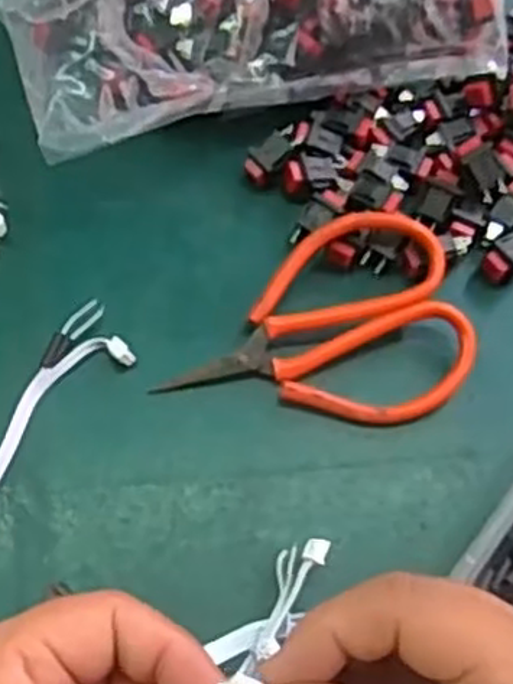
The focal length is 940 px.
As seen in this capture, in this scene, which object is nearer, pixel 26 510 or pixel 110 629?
pixel 110 629

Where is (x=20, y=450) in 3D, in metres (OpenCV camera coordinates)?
(-0.086, 0.040, 0.333)

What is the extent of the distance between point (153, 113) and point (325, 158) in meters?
0.07

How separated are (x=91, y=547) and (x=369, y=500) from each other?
0.333ft

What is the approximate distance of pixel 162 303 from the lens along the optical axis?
1.211ft

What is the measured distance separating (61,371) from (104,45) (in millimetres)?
121

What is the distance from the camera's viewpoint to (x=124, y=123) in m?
0.36

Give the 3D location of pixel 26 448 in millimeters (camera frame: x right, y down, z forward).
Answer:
(-84, 39, 334)

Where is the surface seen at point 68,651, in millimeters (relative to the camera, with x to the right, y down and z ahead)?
(-47, 78, 227)

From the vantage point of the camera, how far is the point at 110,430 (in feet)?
1.12

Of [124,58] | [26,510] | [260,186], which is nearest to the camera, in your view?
[26,510]

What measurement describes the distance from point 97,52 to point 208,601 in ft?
0.67

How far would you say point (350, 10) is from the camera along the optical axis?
380mm

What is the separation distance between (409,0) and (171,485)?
210mm

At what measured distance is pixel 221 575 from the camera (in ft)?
1.05

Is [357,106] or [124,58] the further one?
[357,106]

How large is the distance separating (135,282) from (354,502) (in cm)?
12.0

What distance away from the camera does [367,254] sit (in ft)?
1.24

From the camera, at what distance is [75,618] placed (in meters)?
0.23

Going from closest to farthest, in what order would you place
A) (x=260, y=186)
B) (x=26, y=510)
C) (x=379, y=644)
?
(x=379, y=644)
(x=26, y=510)
(x=260, y=186)

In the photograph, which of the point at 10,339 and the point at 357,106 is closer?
the point at 10,339

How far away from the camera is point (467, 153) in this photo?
38.2 centimetres

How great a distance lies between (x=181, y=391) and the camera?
1.158 feet
